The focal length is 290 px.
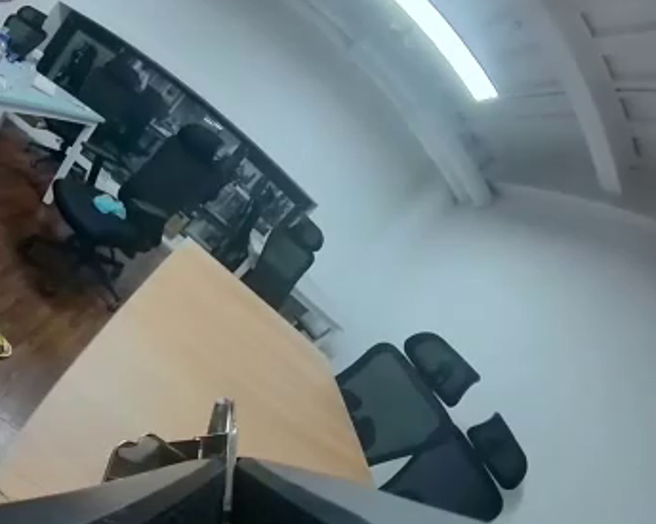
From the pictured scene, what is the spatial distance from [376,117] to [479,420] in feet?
7.654

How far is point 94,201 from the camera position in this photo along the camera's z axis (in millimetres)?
1026

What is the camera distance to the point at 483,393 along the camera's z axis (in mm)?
1198

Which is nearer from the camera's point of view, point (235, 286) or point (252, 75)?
point (235, 286)

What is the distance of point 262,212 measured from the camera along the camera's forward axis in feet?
6.584

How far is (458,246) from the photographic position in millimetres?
2004

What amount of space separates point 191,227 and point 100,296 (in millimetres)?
1465

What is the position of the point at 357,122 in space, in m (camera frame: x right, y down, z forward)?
(0.283, -1.171, 2.482)

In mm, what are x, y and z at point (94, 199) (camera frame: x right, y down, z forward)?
(-1007, -345, 1026)

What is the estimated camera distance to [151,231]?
1177mm

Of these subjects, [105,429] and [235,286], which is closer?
[105,429]

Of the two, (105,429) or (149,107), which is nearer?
(105,429)

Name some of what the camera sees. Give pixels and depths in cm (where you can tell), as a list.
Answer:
- table (174, 345): 39.7 cm
- clip (222, 423)

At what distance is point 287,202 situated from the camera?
2.587m

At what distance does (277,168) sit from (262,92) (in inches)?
25.83

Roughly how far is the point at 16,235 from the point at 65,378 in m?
1.490

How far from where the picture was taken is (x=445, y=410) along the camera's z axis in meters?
0.847

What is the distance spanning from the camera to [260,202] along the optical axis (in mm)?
2006
